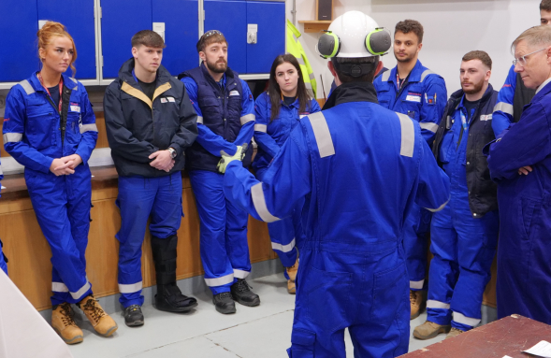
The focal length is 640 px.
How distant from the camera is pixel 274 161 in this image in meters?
2.16

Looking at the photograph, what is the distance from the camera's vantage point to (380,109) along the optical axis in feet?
7.15

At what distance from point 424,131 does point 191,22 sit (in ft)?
6.01

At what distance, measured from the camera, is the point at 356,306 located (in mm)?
2158

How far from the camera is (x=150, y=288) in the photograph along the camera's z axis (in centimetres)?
439

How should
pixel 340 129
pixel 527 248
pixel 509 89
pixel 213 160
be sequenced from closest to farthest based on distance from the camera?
pixel 340 129
pixel 527 248
pixel 509 89
pixel 213 160

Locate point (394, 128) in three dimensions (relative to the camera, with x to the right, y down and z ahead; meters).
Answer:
(0.41, -0.17, 2.16)

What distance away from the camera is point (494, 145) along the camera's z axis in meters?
2.90

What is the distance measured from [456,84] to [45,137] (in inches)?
120

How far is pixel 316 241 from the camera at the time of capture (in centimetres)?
219

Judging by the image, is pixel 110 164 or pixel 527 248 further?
pixel 110 164

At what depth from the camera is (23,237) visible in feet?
12.7

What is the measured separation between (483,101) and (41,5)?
2.71 metres

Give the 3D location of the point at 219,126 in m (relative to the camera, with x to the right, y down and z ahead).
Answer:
(-0.37, -0.35, 4.23)

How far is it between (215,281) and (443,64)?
8.07 ft

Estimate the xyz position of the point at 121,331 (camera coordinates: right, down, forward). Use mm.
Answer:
(-931, 922, 3977)

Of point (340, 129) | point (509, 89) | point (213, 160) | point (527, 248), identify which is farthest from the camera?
point (213, 160)

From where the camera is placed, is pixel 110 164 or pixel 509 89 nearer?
pixel 509 89

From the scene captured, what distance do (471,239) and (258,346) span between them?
1.37m

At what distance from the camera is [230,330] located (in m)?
3.97

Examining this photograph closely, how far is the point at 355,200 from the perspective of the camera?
2132mm

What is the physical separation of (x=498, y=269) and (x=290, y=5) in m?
3.39

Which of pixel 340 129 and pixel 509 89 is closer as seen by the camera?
pixel 340 129
